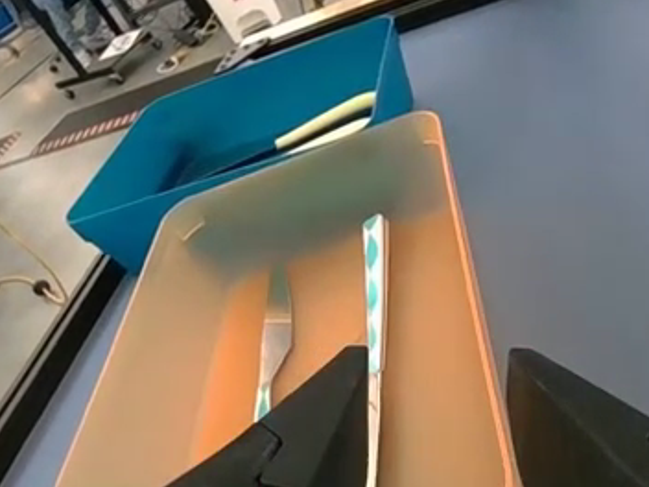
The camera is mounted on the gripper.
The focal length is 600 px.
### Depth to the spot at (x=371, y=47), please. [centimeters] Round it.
50 centimeters

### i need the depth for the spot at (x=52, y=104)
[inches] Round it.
177 inches

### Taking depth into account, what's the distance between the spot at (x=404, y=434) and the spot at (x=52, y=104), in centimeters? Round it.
478 centimeters

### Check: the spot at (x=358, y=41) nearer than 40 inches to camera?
yep

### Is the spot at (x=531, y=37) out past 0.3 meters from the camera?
yep

